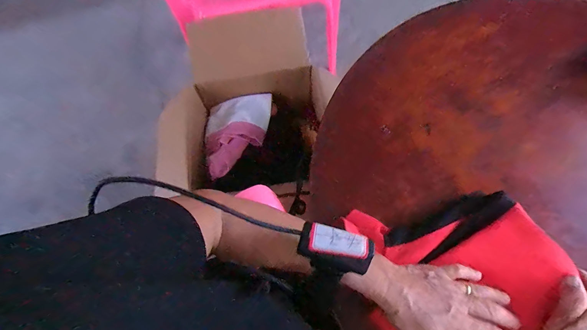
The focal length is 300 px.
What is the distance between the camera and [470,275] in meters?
0.353

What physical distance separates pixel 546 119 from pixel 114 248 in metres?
0.606

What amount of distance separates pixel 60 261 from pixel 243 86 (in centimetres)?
68.4

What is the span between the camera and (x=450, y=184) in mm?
430

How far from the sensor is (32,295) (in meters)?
0.202

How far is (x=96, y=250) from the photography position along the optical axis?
0.226 metres

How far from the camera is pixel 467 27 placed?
0.551 meters

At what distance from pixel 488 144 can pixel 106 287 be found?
51.6cm

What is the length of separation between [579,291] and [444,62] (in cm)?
38.0

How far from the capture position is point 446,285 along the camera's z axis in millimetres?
327

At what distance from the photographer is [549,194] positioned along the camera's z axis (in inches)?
16.44

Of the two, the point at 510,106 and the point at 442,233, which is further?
the point at 510,106

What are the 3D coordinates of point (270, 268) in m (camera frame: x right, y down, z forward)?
(-0.025, 0.113, 0.324)

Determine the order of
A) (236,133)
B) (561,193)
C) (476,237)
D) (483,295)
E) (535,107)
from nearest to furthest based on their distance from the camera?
(483,295)
(476,237)
(561,193)
(535,107)
(236,133)

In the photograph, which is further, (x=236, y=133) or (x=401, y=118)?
(x=236, y=133)

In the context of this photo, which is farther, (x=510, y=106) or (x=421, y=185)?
(x=510, y=106)

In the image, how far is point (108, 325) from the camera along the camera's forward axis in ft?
0.786

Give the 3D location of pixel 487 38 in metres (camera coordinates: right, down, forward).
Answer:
(0.352, -0.230, 0.538)

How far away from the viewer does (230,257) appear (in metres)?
0.308

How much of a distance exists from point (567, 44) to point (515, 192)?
29.8cm

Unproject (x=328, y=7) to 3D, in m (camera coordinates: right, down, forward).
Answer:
(0.106, -0.472, 0.891)

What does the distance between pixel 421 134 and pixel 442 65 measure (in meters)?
0.151

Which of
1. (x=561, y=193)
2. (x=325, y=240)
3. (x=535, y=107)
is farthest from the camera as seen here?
(x=535, y=107)
